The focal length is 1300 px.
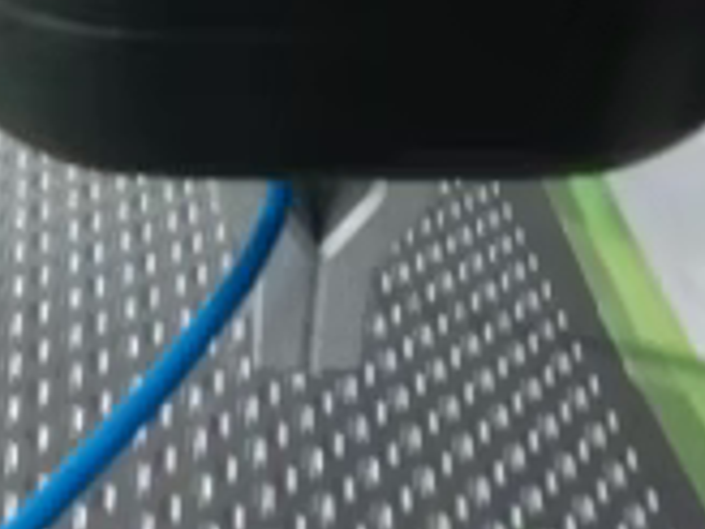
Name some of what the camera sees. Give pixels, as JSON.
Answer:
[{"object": "blue cable", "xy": [83, 470]}]

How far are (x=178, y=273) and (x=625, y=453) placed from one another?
0.177 meters

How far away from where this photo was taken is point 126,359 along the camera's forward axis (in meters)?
0.426

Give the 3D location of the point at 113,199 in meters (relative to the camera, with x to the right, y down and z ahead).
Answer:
(-0.092, -0.025, 0.501)

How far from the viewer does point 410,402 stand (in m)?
0.467

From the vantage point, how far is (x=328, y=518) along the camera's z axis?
1.328 feet

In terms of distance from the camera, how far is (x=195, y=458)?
0.400 metres

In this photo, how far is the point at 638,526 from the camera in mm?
462

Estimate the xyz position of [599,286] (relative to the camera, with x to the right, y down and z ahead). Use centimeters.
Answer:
(10.8, 1.0, 59.3)

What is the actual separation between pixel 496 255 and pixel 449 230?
2.3 cm

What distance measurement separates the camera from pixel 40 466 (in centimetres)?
37.3

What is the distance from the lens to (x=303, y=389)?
44.9 cm

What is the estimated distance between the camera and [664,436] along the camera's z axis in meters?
0.512

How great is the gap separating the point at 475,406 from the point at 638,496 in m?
0.064

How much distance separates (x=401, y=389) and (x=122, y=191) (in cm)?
13.5
